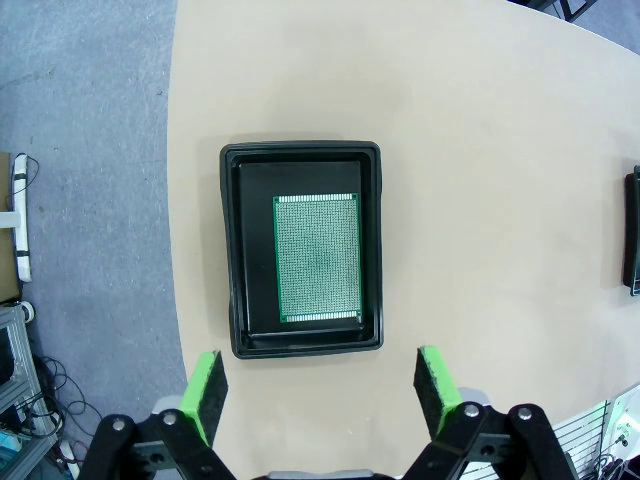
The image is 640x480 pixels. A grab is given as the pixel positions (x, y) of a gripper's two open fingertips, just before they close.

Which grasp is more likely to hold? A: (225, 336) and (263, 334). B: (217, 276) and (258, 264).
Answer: B

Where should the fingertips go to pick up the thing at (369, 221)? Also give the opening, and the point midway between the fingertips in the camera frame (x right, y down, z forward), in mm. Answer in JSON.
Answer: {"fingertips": [[219, 253], [254, 251]], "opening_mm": 32, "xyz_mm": [-76, 7, 323]}

